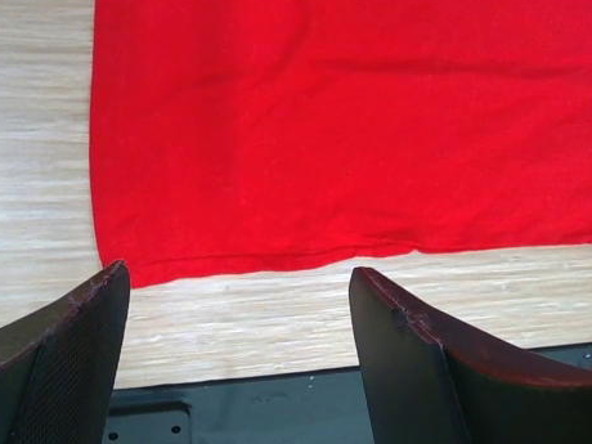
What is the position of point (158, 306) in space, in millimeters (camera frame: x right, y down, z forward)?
(-85, 53, 310)

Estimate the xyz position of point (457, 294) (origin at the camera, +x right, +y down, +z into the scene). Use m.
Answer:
(0.114, 0.051, 0.370)

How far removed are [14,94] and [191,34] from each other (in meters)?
0.098

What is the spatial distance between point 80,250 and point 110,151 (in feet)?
0.202

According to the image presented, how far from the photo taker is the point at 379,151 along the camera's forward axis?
0.317 metres

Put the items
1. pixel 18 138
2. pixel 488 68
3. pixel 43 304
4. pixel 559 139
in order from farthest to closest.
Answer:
pixel 559 139
pixel 488 68
pixel 43 304
pixel 18 138

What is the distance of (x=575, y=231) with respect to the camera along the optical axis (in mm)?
379

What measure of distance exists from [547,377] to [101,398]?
0.310ft

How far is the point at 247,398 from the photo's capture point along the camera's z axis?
348 mm

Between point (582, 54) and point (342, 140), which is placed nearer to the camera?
point (342, 140)

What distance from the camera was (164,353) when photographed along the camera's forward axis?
0.321 m

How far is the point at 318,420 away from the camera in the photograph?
1.208 ft

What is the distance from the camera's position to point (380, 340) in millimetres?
120

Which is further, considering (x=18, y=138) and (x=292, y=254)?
(x=292, y=254)

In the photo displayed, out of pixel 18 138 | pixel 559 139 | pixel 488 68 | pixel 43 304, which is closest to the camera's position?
pixel 18 138

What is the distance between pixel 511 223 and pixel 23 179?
0.314 meters

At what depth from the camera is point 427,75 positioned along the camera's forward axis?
0.310m

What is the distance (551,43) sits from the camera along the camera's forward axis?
326 millimetres

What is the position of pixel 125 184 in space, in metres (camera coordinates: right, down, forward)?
(-0.097, -0.021, 0.280)

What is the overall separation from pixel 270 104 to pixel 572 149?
0.213 m

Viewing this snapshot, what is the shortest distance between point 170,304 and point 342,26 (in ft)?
0.640

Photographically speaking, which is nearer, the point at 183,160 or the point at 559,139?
the point at 183,160

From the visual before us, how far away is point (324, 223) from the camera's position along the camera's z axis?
1.056 feet
